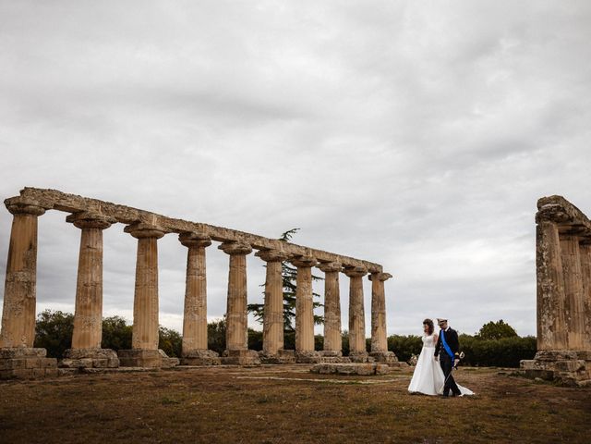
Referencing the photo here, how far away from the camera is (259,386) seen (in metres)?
22.3

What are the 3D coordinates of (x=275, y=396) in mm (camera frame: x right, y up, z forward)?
(-590, -5172, 18953)

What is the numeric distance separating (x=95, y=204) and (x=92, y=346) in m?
6.55

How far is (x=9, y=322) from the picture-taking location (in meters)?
26.3

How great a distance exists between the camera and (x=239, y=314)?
3869 cm

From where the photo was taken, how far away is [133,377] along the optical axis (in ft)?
82.0

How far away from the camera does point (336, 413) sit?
16156mm

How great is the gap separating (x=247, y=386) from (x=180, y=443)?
950 cm

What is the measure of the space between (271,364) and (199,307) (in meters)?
6.21

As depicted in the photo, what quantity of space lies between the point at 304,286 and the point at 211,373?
638 inches

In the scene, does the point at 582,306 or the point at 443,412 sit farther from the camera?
the point at 582,306

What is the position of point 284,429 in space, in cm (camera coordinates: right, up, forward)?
(-23, -458, 1409)

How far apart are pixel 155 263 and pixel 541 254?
18.8 m

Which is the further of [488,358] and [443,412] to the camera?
[488,358]

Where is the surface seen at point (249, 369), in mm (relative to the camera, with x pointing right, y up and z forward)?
(-2396, -7721, 33438)

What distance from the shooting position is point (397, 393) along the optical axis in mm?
20109

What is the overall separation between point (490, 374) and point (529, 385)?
7922mm

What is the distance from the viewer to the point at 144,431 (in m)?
13.8

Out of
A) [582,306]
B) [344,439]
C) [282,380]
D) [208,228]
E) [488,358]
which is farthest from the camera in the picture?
[488,358]

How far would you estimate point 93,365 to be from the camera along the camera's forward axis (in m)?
28.2

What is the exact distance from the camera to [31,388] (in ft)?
68.1

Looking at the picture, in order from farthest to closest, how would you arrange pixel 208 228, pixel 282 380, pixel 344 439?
pixel 208 228, pixel 282 380, pixel 344 439

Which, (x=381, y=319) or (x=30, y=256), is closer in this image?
(x=30, y=256)
